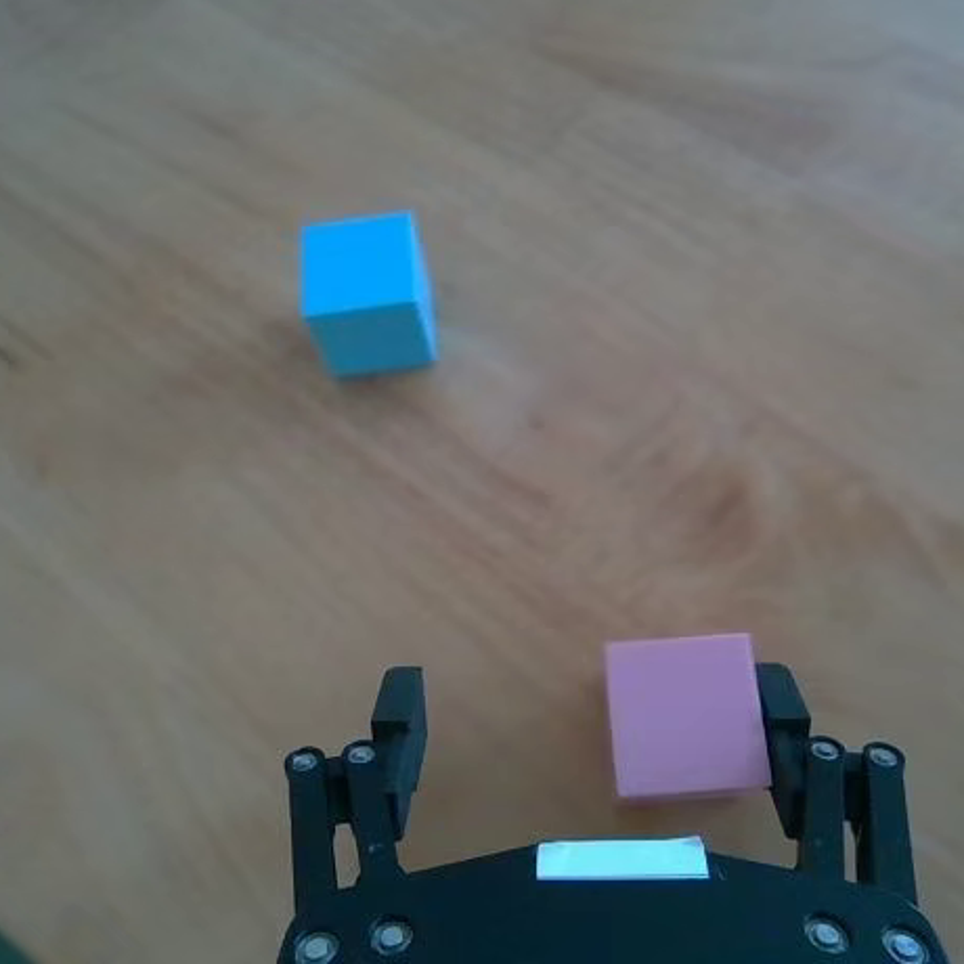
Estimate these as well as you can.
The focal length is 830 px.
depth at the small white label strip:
10.6 cm
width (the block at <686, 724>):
3.0 cm
